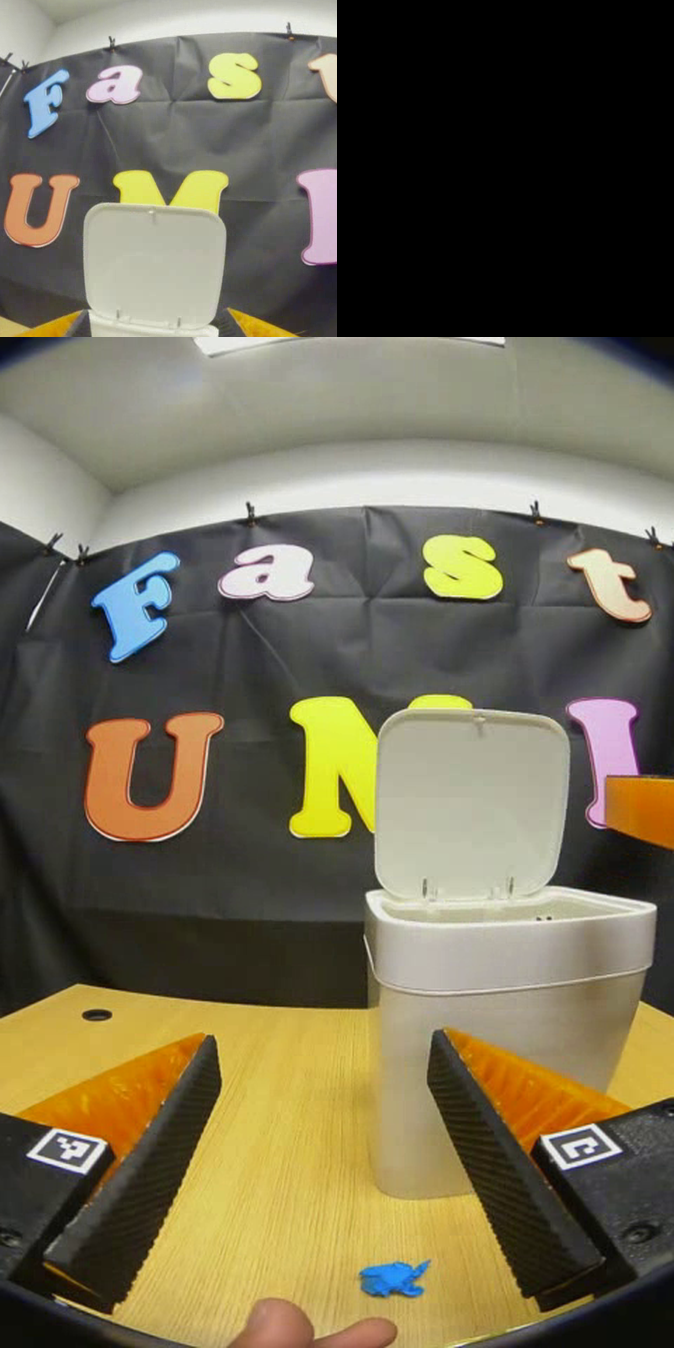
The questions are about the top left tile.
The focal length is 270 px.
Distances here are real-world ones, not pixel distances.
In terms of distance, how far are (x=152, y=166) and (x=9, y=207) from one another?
594 mm

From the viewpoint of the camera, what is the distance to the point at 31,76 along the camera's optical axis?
122.4 cm

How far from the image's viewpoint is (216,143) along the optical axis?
2.680 feet

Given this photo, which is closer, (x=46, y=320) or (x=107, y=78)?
(x=46, y=320)

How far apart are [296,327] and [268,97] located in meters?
0.810

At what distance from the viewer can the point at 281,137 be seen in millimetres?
766

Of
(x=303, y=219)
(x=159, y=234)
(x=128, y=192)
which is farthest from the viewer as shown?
(x=128, y=192)

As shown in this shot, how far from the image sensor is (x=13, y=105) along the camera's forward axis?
115.0 centimetres

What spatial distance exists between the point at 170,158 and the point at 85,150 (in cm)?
32.2

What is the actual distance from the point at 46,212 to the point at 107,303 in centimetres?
62.2

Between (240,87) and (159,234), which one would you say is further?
(240,87)

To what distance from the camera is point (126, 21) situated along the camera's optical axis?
1844 mm

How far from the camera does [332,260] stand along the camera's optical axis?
557mm

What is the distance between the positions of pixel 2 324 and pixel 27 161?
0.737 m

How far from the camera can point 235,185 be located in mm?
740

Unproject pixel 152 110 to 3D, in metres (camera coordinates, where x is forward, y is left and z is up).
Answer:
(0.930, 0.056, 0.236)

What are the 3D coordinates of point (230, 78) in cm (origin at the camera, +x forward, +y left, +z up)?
(90.2, -22.5, 37.4)

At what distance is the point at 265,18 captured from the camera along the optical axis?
1.488 m

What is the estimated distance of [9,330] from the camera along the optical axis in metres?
0.621

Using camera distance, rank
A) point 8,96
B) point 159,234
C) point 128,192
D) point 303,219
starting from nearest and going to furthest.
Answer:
point 159,234 < point 303,219 < point 128,192 < point 8,96

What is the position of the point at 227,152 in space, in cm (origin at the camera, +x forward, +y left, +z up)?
(79.4, -17.8, 5.5)

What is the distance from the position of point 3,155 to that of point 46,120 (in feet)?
0.867

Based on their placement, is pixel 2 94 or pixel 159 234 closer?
pixel 159 234
